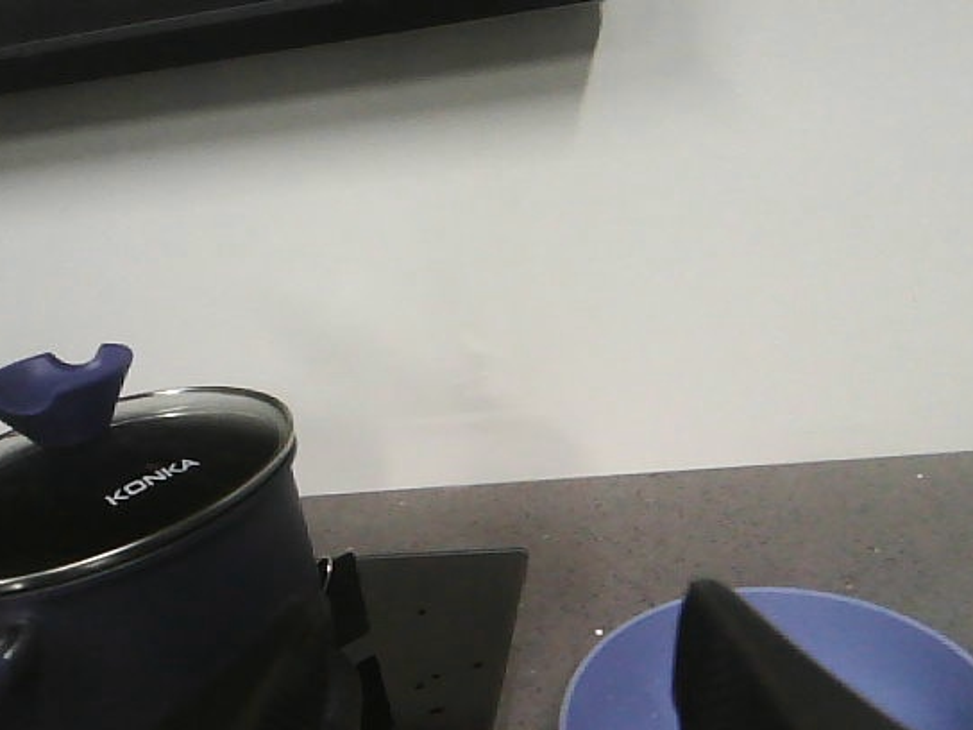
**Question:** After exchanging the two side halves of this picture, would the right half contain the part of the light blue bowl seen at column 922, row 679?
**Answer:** no

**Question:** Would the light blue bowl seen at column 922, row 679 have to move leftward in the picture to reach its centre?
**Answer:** yes

